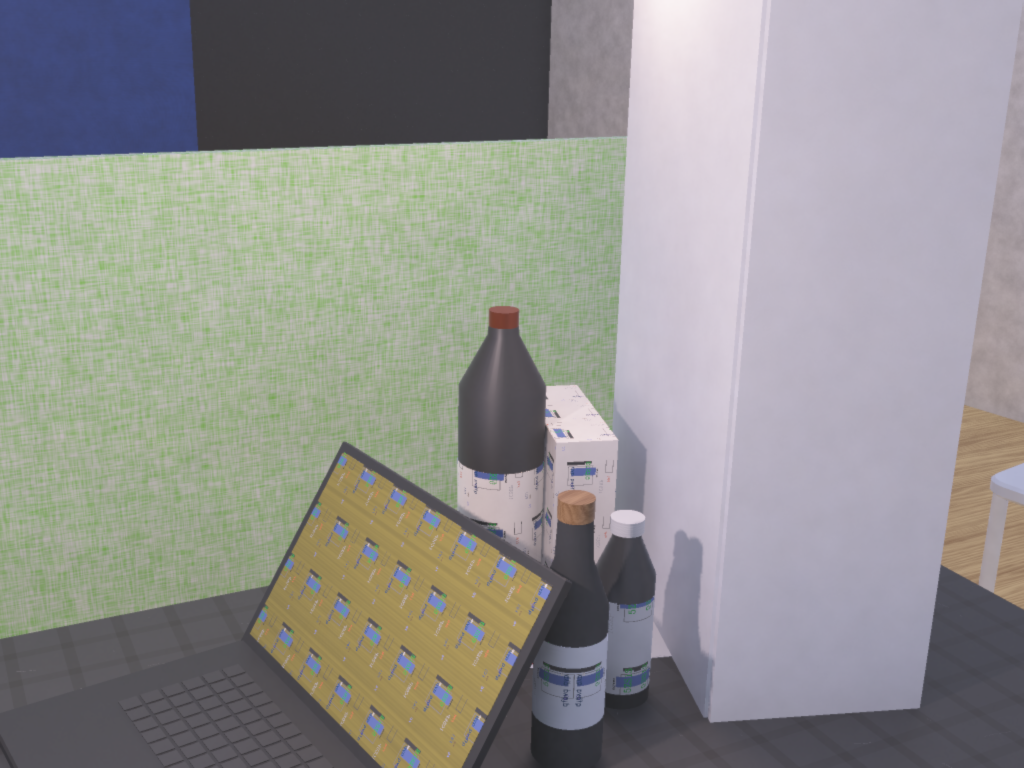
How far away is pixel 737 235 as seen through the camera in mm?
937

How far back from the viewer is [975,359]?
394.6 centimetres

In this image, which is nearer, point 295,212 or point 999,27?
point 999,27

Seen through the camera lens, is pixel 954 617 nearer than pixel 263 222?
Yes

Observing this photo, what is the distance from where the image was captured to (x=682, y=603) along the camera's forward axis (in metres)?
1.113

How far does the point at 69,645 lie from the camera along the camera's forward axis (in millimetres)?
1148

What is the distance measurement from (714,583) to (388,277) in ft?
2.458

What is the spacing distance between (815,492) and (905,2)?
1.281ft

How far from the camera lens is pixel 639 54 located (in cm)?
121.7

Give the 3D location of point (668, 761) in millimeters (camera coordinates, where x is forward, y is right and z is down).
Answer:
(994, 130, 314)

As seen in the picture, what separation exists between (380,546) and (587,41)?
446.6 centimetres

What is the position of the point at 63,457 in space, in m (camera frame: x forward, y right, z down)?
(1.477, -0.555, 0.091)

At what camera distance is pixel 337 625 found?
3.447 feet

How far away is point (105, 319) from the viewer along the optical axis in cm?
145.2

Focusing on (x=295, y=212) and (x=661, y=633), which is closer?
(x=661, y=633)

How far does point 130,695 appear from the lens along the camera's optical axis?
41.26 inches

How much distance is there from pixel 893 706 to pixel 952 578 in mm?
300
